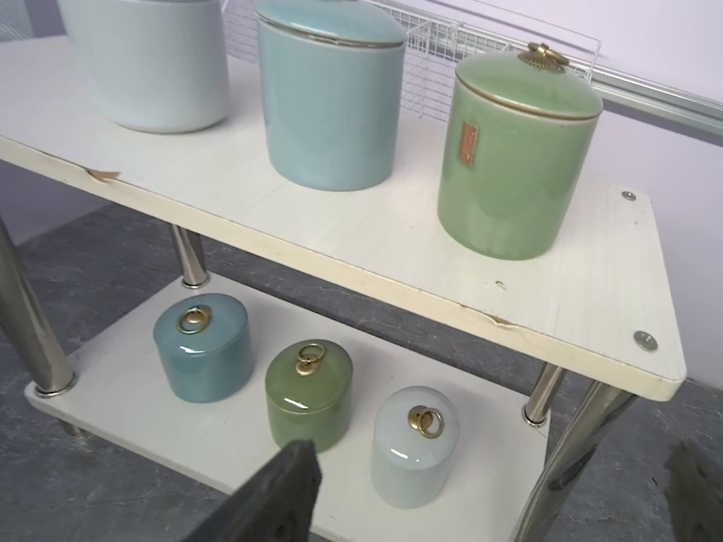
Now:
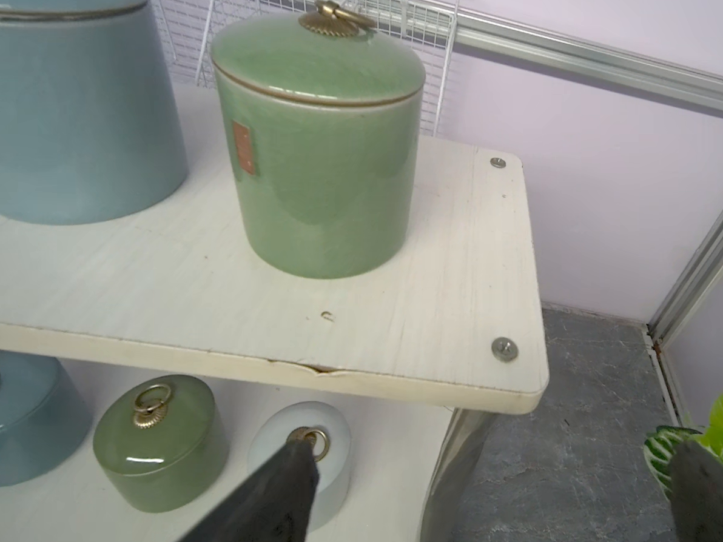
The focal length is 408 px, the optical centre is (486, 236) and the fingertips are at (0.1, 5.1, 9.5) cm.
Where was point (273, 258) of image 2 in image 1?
[458, 235]
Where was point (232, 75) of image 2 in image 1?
[475, 89]
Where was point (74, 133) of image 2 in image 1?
[346, 126]
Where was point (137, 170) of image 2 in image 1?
[368, 160]
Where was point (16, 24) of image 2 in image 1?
[345, 48]
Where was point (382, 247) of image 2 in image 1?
[542, 241]
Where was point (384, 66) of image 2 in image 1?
[576, 93]
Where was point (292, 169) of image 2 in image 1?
[501, 162]
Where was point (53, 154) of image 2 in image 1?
[329, 139]
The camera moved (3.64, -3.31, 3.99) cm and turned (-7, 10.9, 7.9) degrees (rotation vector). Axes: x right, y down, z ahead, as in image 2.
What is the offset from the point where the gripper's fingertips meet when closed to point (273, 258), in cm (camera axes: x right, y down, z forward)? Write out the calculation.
Same point in image 1: (458, 235)
Lens distortion: small
With the camera's turn undone = (458, 235) rotated by (7, -10.9, -7.9) degrees = (374, 194)
Parallax in x = 374 - 273 = 101 px
Pixels from centre = 374 - 486 = -112 px
Depth = (focal length * move right - pixels from centre * move ahead) / parallax = (408 * 3.64 - (-112) * 3.99) / 101 = (1485.12 - (-446.88)) / 101 = 1932 / 101 = 19.1 cm
Right of the camera = (x - centre x) * depth / focal length = (273 - 486) * 19.1 / 408 = -10.0 cm
Down from the camera = (y - centre y) * depth / focal length = (258 - 236) * 19.1 / 408 = 1.0 cm
From the fingertips = (right, down, depth) - fingertips = (-10.0, 1.0, 19.1) - (0.1, 5.1, 9.5) = (-10.1, -4.1, 9.6) cm
Is that point where the fingertips would close? no
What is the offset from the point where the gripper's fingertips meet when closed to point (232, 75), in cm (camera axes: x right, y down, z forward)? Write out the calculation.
Same point in image 1: (475, 89)
Lens distortion: small
With the camera's turn undone = (475, 89) rotated by (7, -10.9, -7.9) degrees = (368, 33)
Parallax in x = 368 - 232 = 136 px
Pixels from centre = 368 - 486 = -118 px
Depth = (focal length * move right - pixels from centre * move ahead) / parallax = (408 * 3.64 - (-118) * 3.99) / 136 = (1485.12 - (-470.82)) / 136 = 1955.94 / 136 = 14.4 cm
Right of the camera: about -9.0 cm
Down from the camera: about -5.3 cm
From the fingertips = (right, down, depth) - fingertips = (-9.0, -5.3, 14.4) - (0.1, 5.1, 9.5) = (-9.1, -10.4, 4.9) cm
Is that point where the fingertips would close? no
